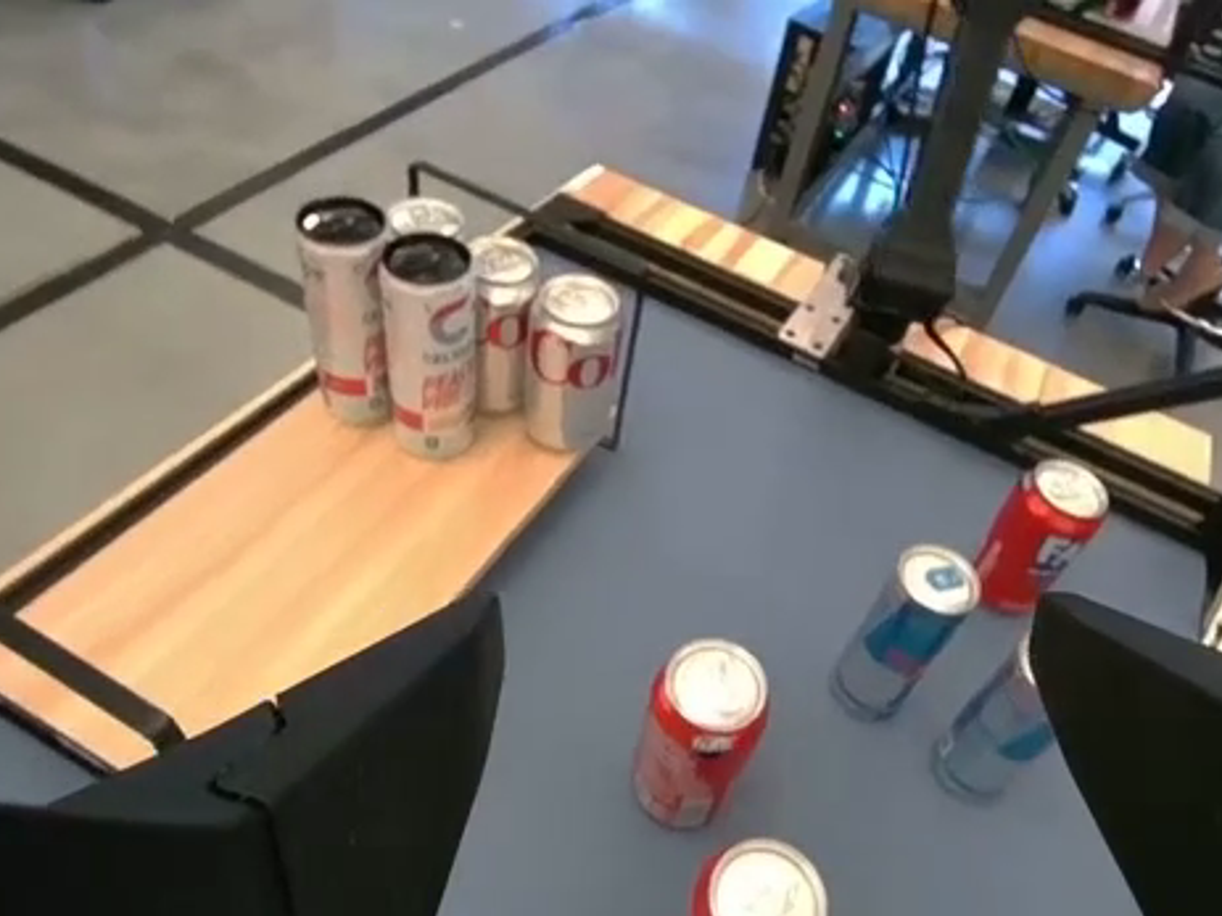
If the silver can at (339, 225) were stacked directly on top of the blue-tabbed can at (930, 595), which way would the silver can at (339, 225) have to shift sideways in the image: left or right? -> right
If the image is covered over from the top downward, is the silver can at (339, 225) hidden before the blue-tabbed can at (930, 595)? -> yes
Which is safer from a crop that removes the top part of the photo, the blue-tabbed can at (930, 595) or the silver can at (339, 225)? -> the blue-tabbed can
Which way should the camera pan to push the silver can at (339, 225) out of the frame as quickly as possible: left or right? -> right
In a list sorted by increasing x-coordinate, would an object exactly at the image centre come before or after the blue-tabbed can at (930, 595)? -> before
